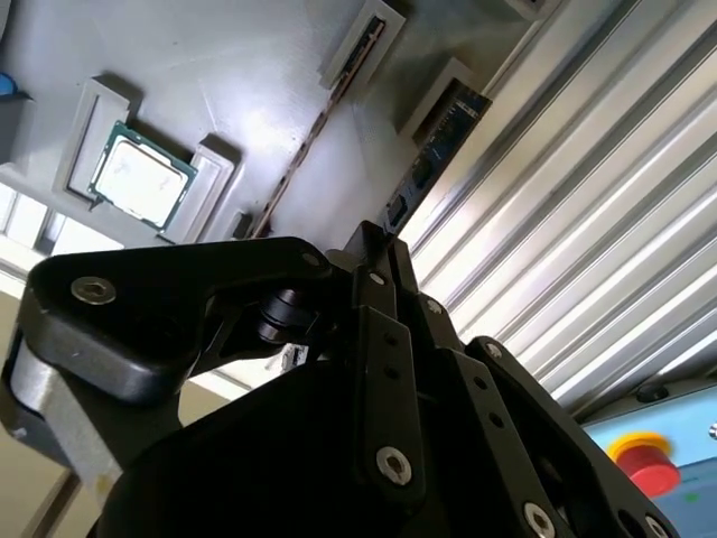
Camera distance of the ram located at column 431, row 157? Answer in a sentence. It's roughly 14.2cm from the lens.
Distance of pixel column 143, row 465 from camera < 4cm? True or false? false
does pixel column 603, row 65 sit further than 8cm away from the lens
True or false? true
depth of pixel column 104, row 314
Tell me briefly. Around 6.9cm.
